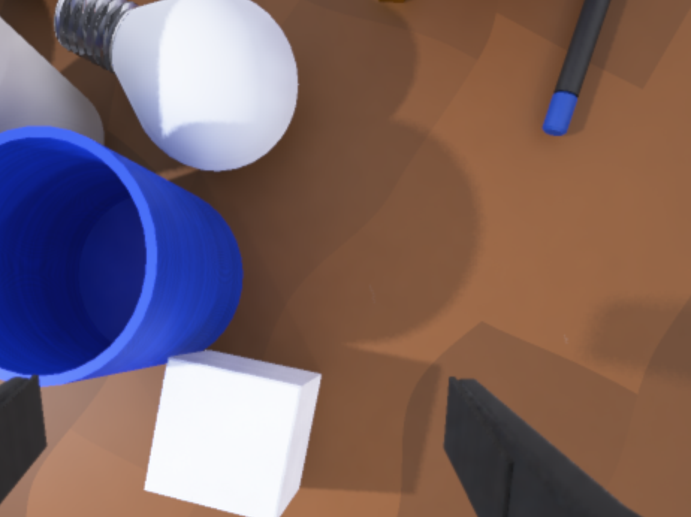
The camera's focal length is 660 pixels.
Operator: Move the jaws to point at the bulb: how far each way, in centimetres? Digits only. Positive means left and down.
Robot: [2.2, -7.6]
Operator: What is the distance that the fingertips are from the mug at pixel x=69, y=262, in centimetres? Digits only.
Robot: 15.6
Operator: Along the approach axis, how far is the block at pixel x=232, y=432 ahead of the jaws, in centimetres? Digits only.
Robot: 7.2
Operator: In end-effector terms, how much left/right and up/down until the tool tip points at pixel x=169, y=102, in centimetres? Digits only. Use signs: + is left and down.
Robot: [2.9, -6.7]
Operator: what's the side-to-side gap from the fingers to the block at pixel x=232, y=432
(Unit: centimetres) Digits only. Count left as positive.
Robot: 1.0
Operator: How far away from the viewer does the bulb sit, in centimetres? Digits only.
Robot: 20.5
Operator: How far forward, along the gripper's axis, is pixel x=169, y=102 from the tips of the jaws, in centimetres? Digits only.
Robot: 9.5
